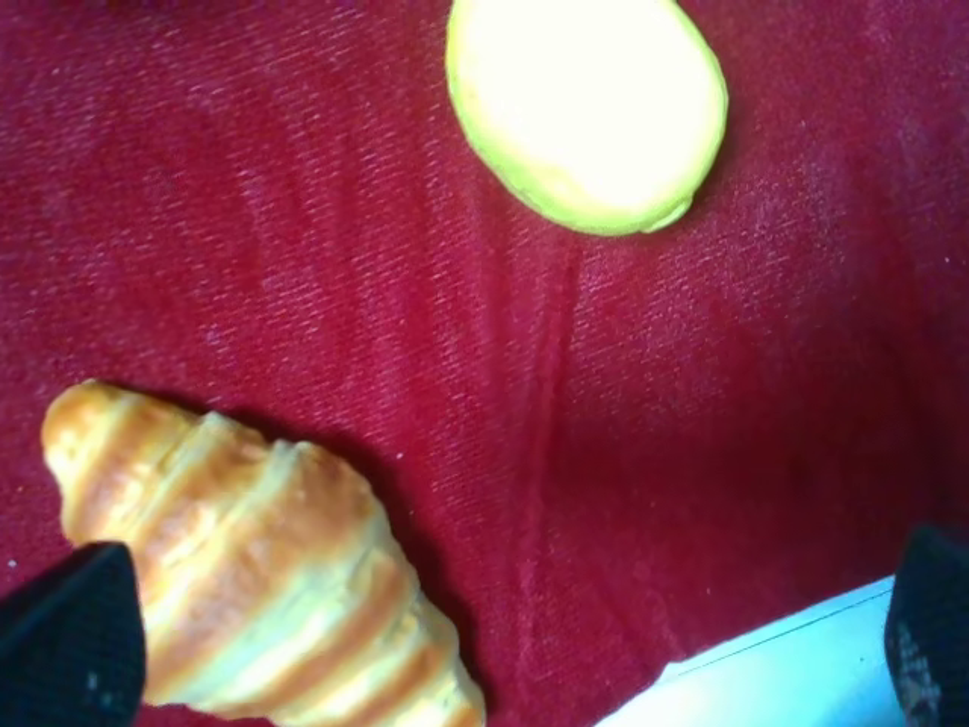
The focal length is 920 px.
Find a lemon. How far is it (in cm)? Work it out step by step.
Location: (591, 102)
Edges: (458, 118), (725, 118)
Apparent size = 725 − 458 = 267 px
Actual size ≈ 7.3 cm
Depth = focal length × actual size / apparent size = 920 × 7.3 / 267 = 25.2 cm
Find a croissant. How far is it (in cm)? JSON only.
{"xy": [288, 614], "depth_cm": 25.0}
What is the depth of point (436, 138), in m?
0.285
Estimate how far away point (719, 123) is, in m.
0.252
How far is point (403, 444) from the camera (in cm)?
29.7
